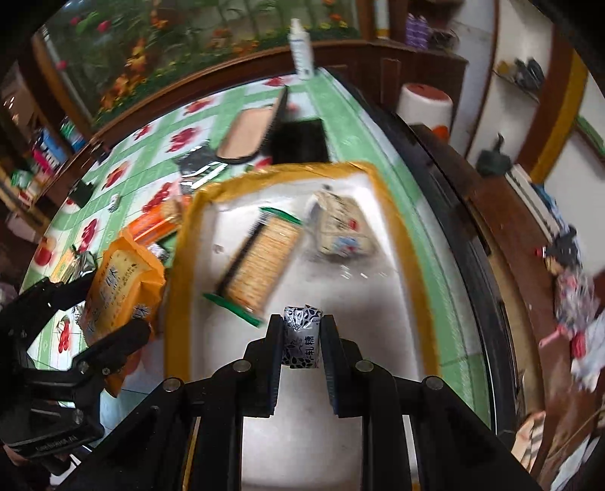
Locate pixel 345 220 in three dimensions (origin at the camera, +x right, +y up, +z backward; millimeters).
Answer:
(37, 32, -180)

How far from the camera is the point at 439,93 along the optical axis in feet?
2.581

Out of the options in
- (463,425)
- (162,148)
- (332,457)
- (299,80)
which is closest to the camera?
(463,425)

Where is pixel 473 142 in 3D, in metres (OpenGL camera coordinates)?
(0.906, 0.611, -0.828)

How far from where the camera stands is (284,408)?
156mm

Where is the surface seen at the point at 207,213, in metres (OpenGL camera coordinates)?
(-0.098, 0.050, -0.232)

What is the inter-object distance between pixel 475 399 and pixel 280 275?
192 mm

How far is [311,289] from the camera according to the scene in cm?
20.1

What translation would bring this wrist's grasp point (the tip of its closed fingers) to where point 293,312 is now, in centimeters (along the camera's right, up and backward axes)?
(-0.4, 1.0, 1.2)

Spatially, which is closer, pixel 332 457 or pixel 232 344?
pixel 332 457

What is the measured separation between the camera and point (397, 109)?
36.71 inches

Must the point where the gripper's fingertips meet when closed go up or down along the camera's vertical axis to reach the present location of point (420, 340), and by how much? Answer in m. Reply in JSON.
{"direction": "down", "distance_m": 0.024}

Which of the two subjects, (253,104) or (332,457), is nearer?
(332,457)

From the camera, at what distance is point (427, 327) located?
0.141 meters

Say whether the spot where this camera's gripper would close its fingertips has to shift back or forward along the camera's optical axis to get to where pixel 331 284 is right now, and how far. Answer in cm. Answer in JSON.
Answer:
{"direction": "forward", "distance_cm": 7.0}

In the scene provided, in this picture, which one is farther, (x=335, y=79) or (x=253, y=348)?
(x=335, y=79)

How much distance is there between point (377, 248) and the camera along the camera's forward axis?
203mm

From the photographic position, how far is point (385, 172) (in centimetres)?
23.3

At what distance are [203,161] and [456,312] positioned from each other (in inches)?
13.55

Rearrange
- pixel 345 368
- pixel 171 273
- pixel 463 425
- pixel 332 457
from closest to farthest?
pixel 463 425 → pixel 345 368 → pixel 332 457 → pixel 171 273

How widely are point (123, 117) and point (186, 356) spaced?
1.510 meters

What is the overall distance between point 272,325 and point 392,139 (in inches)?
9.70

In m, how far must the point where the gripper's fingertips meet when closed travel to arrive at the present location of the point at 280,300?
0.072

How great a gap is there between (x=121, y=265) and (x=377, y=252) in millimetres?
201

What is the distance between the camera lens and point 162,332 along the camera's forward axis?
204mm

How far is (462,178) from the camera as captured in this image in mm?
594

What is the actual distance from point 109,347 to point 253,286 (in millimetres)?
125
